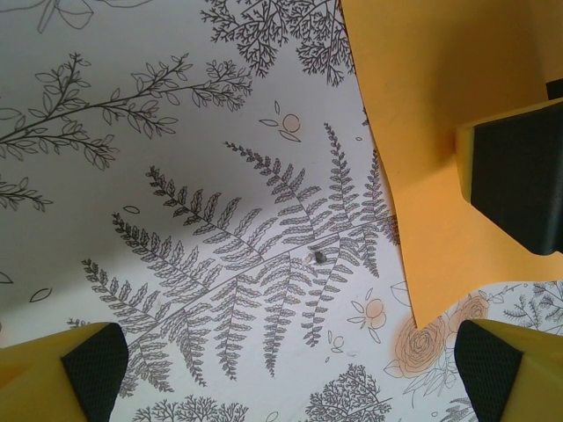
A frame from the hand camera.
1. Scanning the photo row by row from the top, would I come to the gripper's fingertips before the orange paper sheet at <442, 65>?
No.
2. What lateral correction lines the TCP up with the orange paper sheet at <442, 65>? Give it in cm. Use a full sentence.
The side-to-side move that centers the gripper on the orange paper sheet at <442, 65> is 7.5 centimeters to the right.
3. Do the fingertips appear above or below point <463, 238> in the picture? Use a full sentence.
The fingertips appear below point <463, 238> in the picture.
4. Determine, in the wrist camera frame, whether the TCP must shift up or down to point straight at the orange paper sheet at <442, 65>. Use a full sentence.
To face the orange paper sheet at <442, 65> head-on, the arm should shift in its camera frame up.
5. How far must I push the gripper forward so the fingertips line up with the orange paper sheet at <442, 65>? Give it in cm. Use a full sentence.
The gripper's remaining advance to be level with the orange paper sheet at <442, 65> is 11.1 centimeters.
